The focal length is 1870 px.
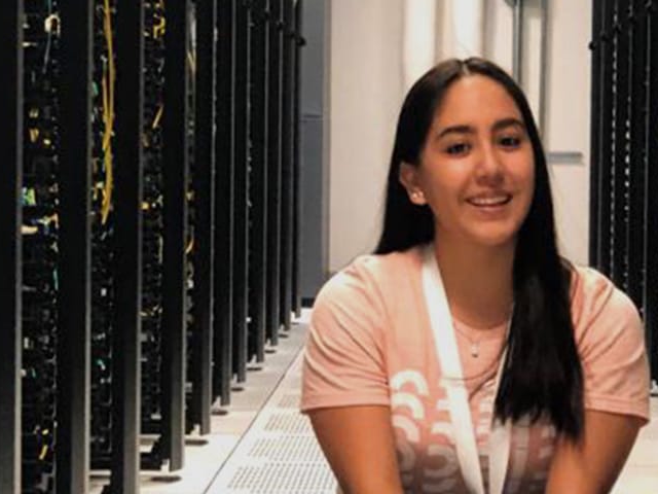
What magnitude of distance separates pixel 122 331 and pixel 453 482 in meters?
2.71

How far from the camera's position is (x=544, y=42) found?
13.3 metres

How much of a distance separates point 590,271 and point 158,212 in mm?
3404

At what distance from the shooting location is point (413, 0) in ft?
41.3

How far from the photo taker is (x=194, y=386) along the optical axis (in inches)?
253

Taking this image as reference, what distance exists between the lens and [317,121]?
13.2 m

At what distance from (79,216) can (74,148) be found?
159 millimetres

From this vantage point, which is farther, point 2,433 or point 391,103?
point 391,103

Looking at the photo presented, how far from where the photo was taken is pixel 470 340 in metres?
2.44

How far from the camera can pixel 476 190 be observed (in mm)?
2384

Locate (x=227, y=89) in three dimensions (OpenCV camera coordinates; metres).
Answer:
(-0.38, -0.59, 7.03)

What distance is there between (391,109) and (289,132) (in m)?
2.95

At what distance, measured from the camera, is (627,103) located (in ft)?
29.8

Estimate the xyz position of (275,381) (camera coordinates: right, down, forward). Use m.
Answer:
(-0.25, 0.61, 8.52)

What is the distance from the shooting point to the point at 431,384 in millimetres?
2422

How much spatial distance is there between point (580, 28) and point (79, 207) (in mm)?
9348

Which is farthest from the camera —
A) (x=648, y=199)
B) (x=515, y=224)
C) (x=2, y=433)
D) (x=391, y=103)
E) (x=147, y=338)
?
(x=391, y=103)

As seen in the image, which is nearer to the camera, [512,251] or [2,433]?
[512,251]

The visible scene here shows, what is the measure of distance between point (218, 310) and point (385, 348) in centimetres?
482

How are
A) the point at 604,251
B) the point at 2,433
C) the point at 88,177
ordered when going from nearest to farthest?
the point at 2,433 → the point at 88,177 → the point at 604,251

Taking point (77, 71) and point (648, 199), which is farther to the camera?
point (648, 199)

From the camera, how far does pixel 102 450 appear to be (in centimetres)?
540

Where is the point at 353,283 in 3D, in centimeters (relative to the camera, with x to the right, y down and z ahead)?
(3, 5, 246)
